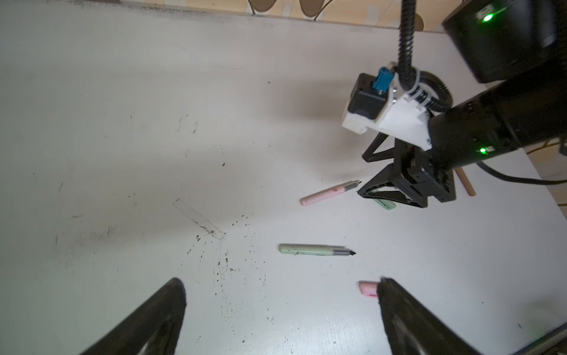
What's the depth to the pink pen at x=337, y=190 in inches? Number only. 13.5
